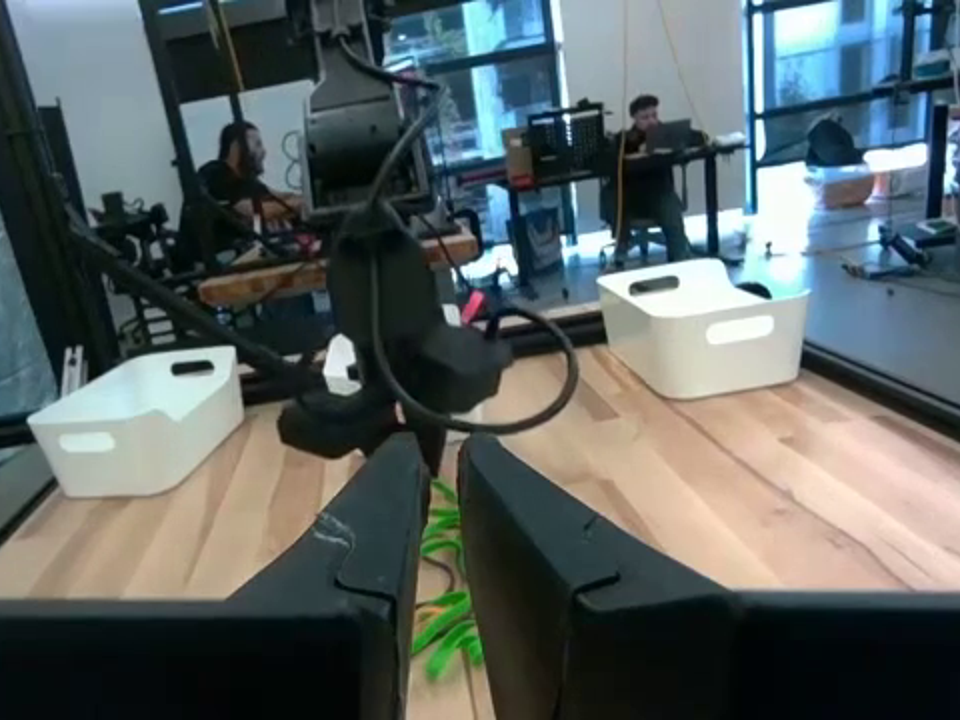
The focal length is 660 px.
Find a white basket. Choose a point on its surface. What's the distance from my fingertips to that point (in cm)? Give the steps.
Where the fingertips would meet: at (451, 472), depth: about 10.9 cm
White basket: at (139, 427), depth: about 56.7 cm
Forward = object depth - fingertip depth = 56.7 - 10.9 = 45.8 cm
Right of the fingertips: about -22.7 cm
Down from the fingertips: about 3.9 cm
Total distance = sqrt(forward^2 + right^2 + down^2) = sqrt(45.8^2 + (-22.7)^2 + 3.9^2) = 51.3 cm
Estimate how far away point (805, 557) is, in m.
0.361
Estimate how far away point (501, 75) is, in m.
3.784
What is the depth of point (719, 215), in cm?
394.4
